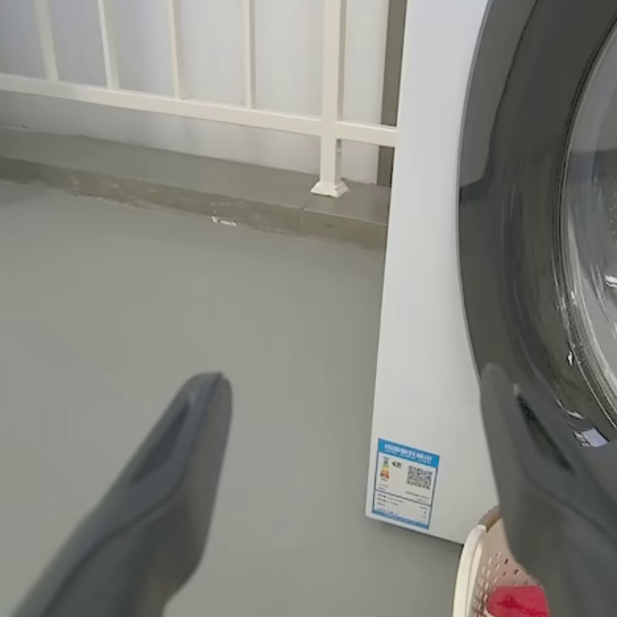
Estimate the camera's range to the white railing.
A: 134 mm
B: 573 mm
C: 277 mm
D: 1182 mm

D

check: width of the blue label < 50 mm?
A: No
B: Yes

A

